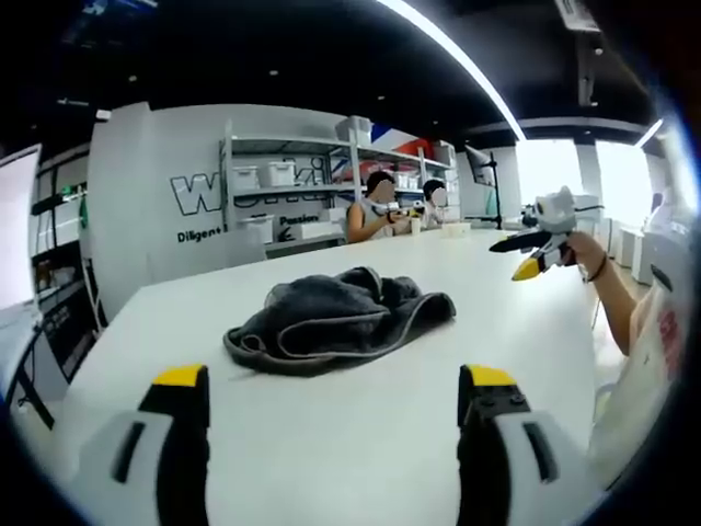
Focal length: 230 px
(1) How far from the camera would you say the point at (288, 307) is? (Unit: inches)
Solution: It's roughly 11.4 in from the lens.
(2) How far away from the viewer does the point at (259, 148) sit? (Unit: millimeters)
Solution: 2299 mm from the camera.
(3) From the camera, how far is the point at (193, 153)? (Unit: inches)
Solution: 75.7 in or so.
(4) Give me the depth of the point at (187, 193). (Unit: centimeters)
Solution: That's 196.5 cm.
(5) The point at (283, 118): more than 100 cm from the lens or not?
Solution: yep
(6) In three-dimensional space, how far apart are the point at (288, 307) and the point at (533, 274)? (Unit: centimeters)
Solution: About 35.9 cm, straight-line.
